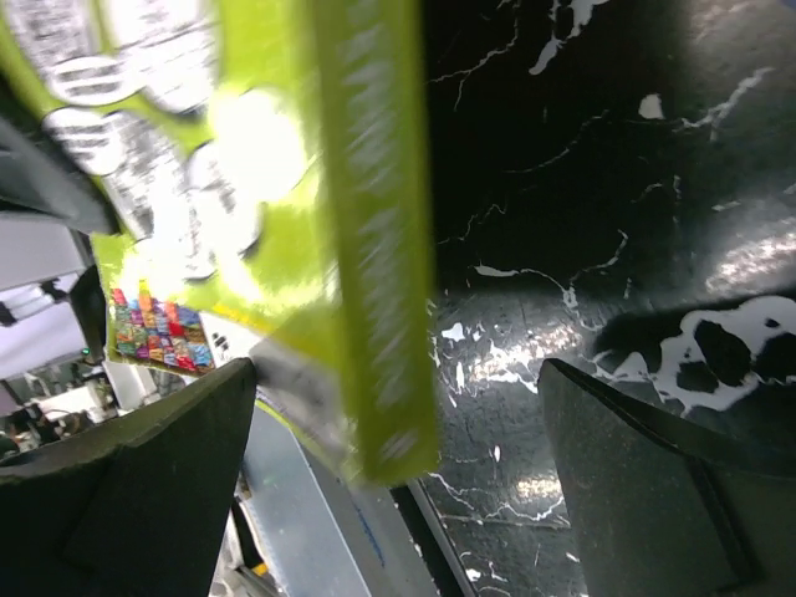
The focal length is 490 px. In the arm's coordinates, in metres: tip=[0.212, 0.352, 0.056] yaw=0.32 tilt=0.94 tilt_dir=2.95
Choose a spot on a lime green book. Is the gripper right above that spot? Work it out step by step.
Lime green book: at (246, 131)
Where the gripper would land: (397, 367)
Offset right in the picture ~ -0.017 m
Offset up in the picture ~ 0.070 m
Picture right, in the arm's axes = (cos(yaw), sin(yaw)) = (cos(0.32), sin(0.32)) = (0.949, 0.315)
Picture up, in the arm's axes = (-sin(yaw), cos(yaw)) = (-0.315, 0.949)
Move = offset right * picture right + offset up * picture up = -0.017 * (0.949, 0.315) + 0.070 * (-0.315, 0.949) = (-0.038, 0.061) m
Goal = tip + move = (0.212, 0.352) + (-0.038, 0.061) = (0.174, 0.413) m
Length of the move = sqrt((-0.038)**2 + 0.061**2) = 0.072 m
Lined up (within 0.02 m)? 0.072 >= 0.02, so no
